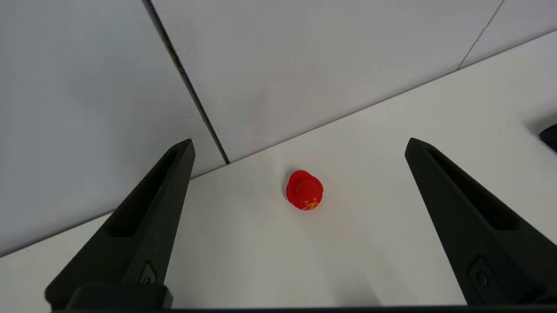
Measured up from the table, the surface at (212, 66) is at 17 cm.
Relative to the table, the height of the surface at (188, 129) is 10 cm.
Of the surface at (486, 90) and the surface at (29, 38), the surface at (29, 38) is higher.
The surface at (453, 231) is 26 cm above the table.
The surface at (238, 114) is 10 cm above the table.
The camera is 36 cm above the table.
